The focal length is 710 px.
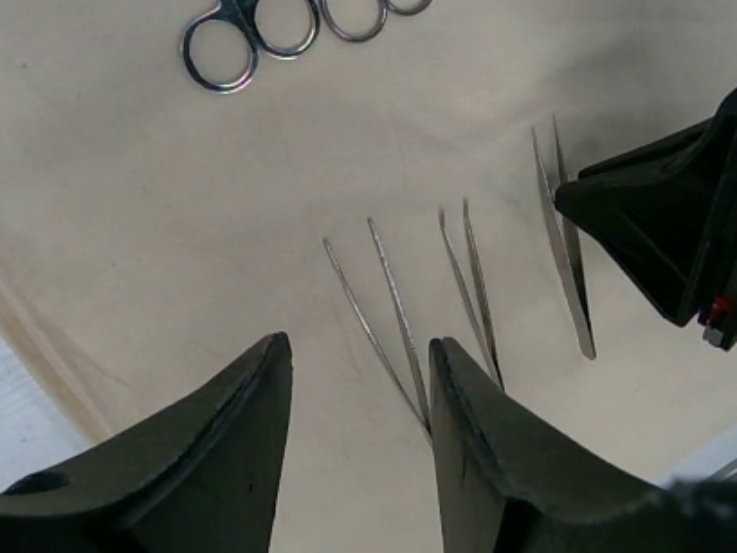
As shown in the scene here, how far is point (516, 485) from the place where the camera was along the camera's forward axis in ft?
0.237

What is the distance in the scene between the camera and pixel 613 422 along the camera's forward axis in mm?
396

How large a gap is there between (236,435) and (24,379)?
207 millimetres

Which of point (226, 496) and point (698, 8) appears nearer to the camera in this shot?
point (226, 496)

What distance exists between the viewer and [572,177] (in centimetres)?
32.8

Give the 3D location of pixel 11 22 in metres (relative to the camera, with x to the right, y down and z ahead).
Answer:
(-0.115, -0.082, 0.228)

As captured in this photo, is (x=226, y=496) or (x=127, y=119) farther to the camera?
(x=127, y=119)

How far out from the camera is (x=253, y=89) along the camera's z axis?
26.3cm

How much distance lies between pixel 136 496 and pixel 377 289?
243 mm

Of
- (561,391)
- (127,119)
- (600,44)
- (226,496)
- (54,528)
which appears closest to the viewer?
(54,528)

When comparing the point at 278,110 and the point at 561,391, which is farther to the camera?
the point at 561,391

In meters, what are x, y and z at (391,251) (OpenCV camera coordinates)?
(0.010, -0.011, 0.307)

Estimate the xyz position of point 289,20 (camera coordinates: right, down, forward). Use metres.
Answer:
(-0.029, -0.094, 0.260)

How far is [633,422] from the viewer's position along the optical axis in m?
0.402

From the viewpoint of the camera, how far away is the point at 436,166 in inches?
11.85

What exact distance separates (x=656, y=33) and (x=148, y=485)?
0.320 metres

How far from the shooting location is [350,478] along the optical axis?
1.115 ft

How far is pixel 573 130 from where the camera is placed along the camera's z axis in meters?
0.320

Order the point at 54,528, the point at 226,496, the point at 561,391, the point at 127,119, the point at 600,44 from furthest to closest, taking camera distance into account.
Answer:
the point at 561,391 > the point at 600,44 > the point at 127,119 > the point at 226,496 > the point at 54,528

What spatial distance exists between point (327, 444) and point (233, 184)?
0.130 metres

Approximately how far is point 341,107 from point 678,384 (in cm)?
26.3

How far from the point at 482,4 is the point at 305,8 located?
0.244 feet

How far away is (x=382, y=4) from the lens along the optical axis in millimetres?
269
